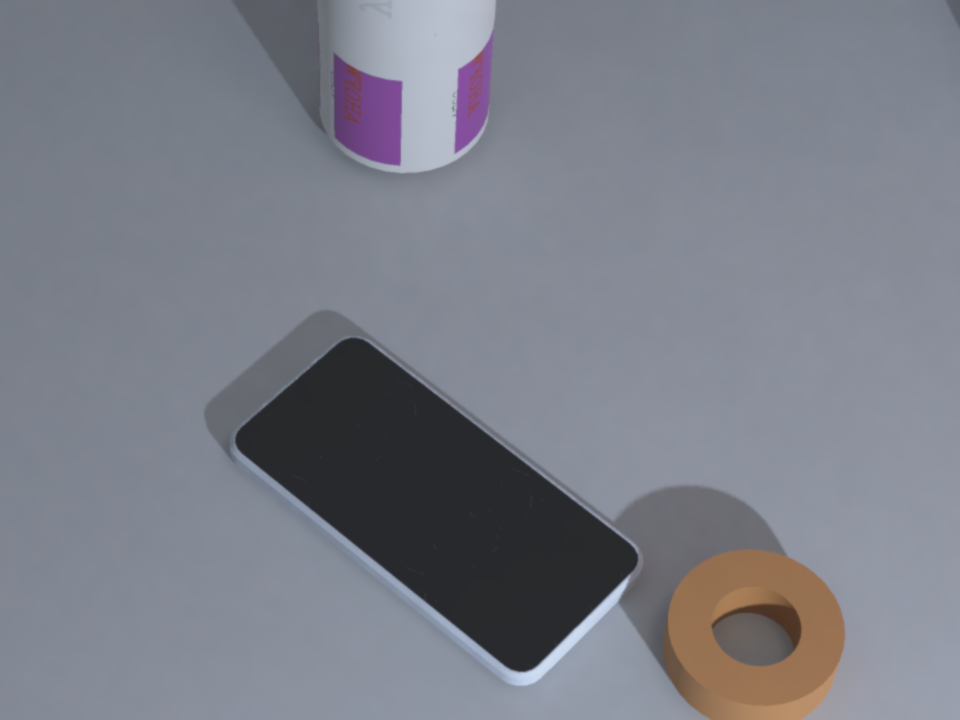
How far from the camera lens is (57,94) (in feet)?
3.588

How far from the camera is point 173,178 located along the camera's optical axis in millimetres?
1071

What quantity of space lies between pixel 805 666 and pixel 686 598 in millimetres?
49

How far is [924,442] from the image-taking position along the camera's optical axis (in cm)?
101.2

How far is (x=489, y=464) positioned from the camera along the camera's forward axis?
38.96 inches

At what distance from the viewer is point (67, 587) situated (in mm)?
963

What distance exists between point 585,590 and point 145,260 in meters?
0.226

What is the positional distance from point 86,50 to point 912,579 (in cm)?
40.6

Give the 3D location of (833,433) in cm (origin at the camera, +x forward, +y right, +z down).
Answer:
(101.3, 13.4, 2.8)

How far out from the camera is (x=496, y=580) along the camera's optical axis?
96.2 cm

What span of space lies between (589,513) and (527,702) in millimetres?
78

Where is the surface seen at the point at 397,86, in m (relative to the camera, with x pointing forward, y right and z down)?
(1.026, -0.032, -0.105)

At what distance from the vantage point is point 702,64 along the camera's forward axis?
111.6cm

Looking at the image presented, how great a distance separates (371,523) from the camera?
3.193 ft

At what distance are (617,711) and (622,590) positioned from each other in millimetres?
46

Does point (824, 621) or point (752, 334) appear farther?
point (752, 334)

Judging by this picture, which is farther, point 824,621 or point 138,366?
point 138,366

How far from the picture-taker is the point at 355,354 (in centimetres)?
101.6

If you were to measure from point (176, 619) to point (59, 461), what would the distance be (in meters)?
0.082

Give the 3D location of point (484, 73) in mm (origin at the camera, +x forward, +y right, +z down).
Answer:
(1050, 2, -113)
